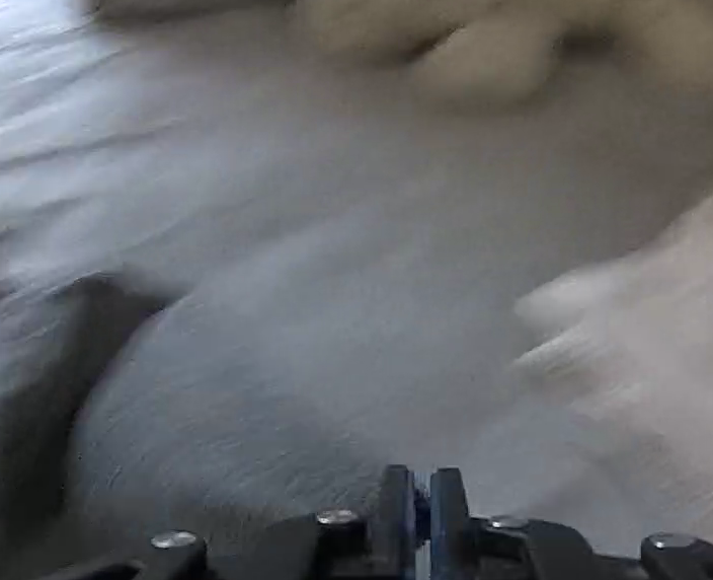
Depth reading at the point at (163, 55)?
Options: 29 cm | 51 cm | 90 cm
51 cm
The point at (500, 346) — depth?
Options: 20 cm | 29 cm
29 cm
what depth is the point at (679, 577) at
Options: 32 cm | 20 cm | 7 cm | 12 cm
7 cm
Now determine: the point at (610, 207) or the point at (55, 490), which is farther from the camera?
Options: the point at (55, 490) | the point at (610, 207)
the point at (610, 207)
